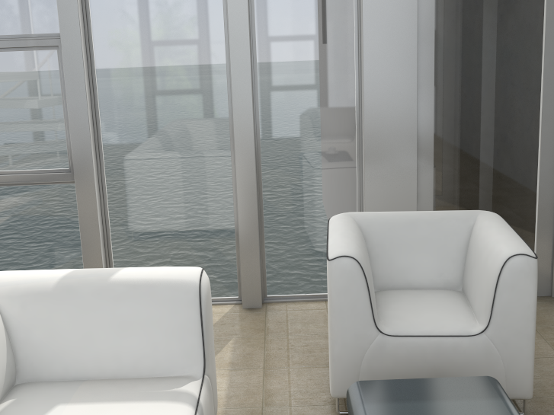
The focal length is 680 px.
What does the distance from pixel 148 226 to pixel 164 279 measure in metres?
1.56

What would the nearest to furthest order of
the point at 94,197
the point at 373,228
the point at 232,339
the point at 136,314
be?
the point at 136,314 → the point at 373,228 → the point at 232,339 → the point at 94,197

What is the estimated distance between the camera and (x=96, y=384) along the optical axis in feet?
7.86

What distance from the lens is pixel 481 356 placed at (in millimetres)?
2711

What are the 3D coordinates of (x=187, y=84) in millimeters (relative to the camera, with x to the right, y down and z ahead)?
(-510, -701, 3813)

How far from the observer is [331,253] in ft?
8.99

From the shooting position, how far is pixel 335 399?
2979 mm

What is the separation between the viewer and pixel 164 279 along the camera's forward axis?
2501 mm

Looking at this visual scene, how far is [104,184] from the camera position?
3946 mm

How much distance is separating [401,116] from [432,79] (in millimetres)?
263

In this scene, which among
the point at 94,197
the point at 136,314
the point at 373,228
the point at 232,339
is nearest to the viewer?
the point at 136,314

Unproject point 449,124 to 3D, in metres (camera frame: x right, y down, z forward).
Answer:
(0.97, -0.47, 3.79)

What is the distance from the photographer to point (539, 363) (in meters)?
3.22

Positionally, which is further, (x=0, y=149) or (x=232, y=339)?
(x=0, y=149)

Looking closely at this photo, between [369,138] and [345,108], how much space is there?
233 mm

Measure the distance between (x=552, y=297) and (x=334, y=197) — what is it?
4.66 ft

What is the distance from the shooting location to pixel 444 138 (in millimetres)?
3805

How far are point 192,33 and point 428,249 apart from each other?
1.76 meters

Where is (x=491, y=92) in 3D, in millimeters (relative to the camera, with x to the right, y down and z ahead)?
(1196, -643, 3746)

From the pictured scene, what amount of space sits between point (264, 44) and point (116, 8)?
2.76ft

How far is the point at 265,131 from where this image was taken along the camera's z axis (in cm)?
388

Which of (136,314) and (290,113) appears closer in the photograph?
(136,314)
